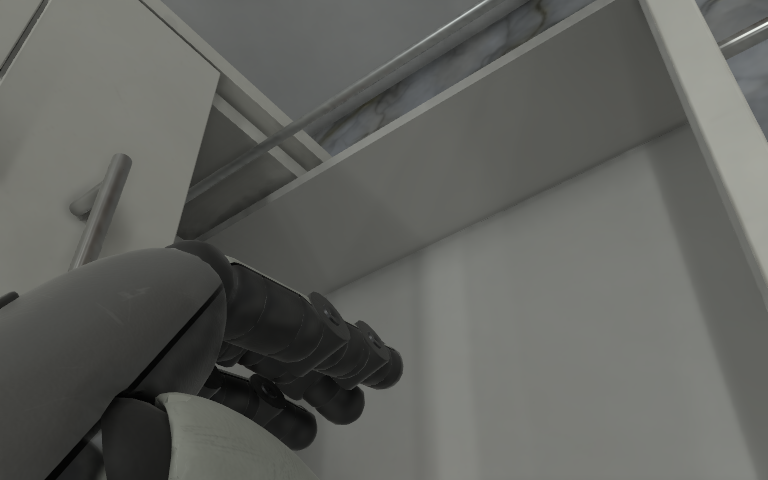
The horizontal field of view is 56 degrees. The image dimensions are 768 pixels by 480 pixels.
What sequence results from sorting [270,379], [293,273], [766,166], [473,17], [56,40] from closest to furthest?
[270,379]
[766,166]
[56,40]
[473,17]
[293,273]

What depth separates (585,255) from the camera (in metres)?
0.597

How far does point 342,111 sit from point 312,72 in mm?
104

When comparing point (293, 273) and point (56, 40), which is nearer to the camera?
point (56, 40)

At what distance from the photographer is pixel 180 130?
55.0cm

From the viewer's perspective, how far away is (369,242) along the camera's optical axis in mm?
727

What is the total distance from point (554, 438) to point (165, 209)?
0.325m

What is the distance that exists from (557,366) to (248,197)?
346 millimetres

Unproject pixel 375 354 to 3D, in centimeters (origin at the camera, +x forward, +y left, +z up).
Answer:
(16.5, 0.2, -2.6)

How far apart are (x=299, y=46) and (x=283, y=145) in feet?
2.112

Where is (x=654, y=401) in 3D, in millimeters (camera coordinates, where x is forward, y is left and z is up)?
(491, -186, -111)

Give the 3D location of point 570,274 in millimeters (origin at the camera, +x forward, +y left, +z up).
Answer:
(596, -155, -29)

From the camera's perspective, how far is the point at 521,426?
0.546 m

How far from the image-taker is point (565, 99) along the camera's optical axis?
0.589 metres

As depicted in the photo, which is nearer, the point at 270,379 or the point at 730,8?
the point at 270,379

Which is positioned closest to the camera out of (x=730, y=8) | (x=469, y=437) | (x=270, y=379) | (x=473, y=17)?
(x=270, y=379)

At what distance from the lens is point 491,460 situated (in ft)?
1.794

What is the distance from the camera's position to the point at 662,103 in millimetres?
590

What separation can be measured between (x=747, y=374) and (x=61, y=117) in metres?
0.471

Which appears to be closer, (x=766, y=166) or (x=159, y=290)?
(x=159, y=290)

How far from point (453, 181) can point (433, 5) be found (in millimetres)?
653

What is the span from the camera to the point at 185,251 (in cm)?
11.8

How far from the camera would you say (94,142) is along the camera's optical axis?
1.554ft
